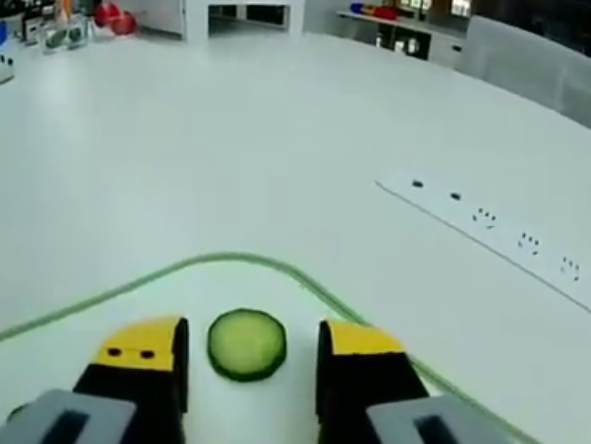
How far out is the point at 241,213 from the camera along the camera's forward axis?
0.677 ft

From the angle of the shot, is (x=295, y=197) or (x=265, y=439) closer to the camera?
(x=265, y=439)

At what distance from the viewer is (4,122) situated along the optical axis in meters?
0.269

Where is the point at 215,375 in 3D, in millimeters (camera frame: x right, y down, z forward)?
(-28, 61, 119)

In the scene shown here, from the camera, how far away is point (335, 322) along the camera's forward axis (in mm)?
113

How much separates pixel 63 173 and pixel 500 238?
1.076 ft

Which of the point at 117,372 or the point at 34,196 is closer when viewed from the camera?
the point at 117,372

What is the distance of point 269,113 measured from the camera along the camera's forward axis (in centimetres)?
34.3

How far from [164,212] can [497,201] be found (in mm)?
258

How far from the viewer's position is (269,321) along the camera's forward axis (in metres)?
0.138

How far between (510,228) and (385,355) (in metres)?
0.188

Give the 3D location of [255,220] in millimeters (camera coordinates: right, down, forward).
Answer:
(-24, -1, 203)

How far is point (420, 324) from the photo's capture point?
0.154 meters

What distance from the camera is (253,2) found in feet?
2.348

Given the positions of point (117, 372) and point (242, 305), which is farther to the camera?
point (242, 305)

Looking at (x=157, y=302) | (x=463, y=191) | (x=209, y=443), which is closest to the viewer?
(x=209, y=443)

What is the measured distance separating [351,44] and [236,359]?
0.877 m

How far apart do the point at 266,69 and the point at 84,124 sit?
30.5cm

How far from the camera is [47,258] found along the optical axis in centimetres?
15.0

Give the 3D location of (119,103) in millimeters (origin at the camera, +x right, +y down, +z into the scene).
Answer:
(-202, -132, 332)

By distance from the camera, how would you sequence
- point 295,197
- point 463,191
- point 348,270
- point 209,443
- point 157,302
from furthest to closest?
1. point 463,191
2. point 295,197
3. point 348,270
4. point 157,302
5. point 209,443

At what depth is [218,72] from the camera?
455 millimetres

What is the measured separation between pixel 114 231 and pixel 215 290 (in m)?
0.076
